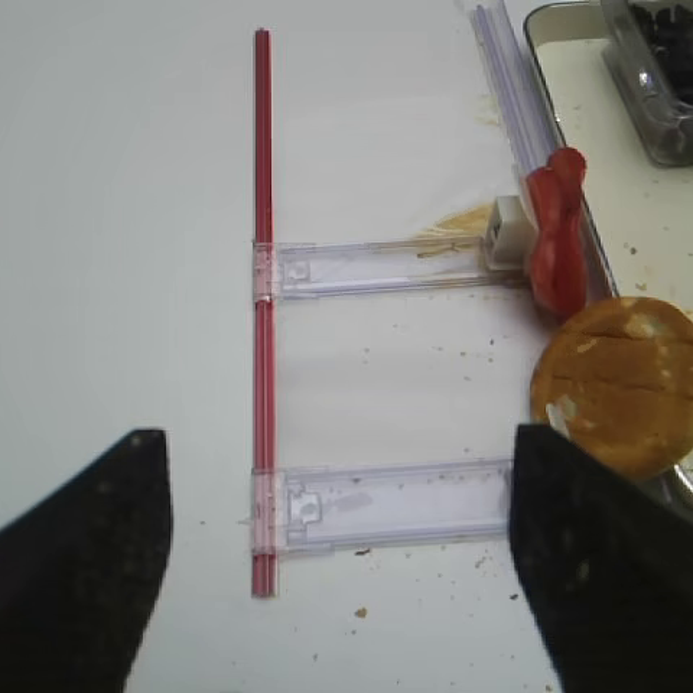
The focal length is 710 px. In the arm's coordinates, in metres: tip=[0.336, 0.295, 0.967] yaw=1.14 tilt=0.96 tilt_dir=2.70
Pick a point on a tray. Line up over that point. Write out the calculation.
Tray: pixel (686, 237)
Going straight down, the gripper lands at: (332, 660)
Gap right in the picture ≈ 0.205 m
Gap up in the picture ≈ 0.217 m
Picture right, in the arm's axes = (cos(yaw), sin(yaw)) = (cos(1.14), sin(1.14)) = (0.418, 0.909)
Picture up, in the arm's axes = (-sin(yaw), cos(yaw)) = (-0.909, 0.418)
Move = gap right × picture right + gap up × picture up = 0.205 × (0.418, 0.909) + 0.217 × (-0.909, 0.418) = (-0.112, 0.277) m
Target = tip + move = (0.336, 0.295) + (-0.112, 0.277) = (0.224, 0.572) m
Length of the move = √((-0.112)² + 0.277²) = 0.299 m
Already lined up (within 0.02 m)? 0.299 ≥ 0.02, so no
